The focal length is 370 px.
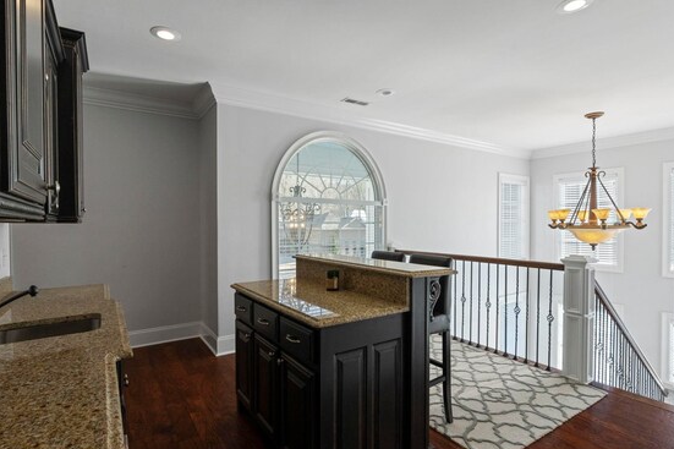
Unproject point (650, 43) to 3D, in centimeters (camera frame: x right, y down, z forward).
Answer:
(249, -144, 306)

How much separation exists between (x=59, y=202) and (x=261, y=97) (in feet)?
8.25

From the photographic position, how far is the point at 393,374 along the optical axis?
195 cm

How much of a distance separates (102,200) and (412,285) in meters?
3.49

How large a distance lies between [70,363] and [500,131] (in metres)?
6.13

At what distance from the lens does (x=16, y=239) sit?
137 inches

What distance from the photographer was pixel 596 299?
3.60 metres

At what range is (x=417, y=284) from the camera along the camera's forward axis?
2.01 m

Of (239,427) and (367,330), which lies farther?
(239,427)

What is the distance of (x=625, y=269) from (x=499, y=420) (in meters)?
4.92

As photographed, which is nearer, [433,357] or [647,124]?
[433,357]

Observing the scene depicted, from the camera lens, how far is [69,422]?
2.72ft

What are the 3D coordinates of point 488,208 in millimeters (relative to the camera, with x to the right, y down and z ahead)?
(2703, -280, 6699)

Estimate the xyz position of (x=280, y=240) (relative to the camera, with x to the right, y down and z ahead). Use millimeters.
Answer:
(-665, 189, 4322)

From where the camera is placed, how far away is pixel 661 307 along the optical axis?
5.64 meters

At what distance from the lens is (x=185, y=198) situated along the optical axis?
431 cm

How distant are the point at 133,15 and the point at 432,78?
8.73 ft

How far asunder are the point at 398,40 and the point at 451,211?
3.68 meters

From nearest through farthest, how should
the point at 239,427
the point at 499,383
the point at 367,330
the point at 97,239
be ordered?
the point at 367,330 → the point at 239,427 → the point at 499,383 → the point at 97,239

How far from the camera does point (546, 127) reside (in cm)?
568

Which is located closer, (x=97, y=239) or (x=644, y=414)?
(x=644, y=414)

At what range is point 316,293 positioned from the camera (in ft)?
7.80

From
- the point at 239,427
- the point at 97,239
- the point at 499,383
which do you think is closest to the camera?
the point at 239,427
